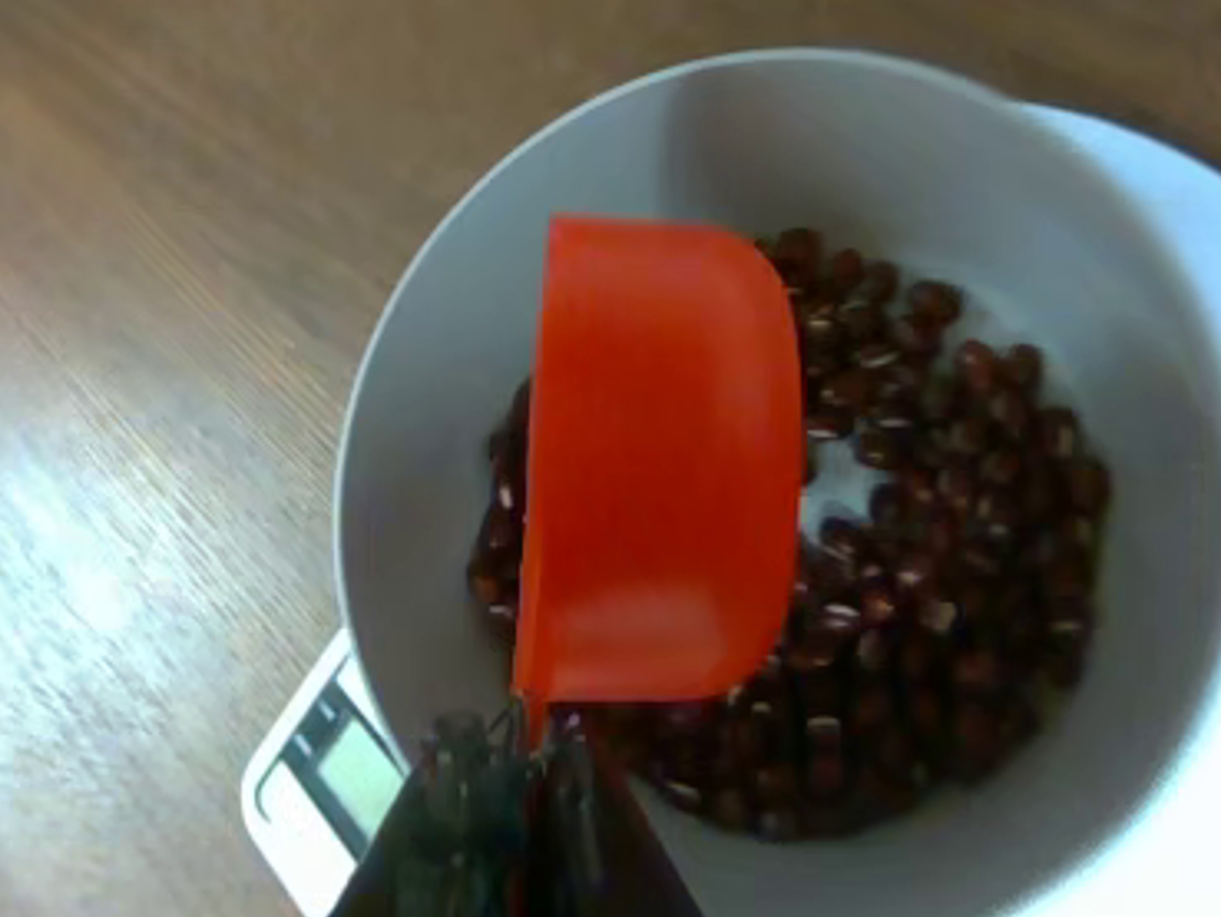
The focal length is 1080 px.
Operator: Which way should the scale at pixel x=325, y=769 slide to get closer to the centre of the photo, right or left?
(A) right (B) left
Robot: A
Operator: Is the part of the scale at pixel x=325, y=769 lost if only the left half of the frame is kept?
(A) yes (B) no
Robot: B
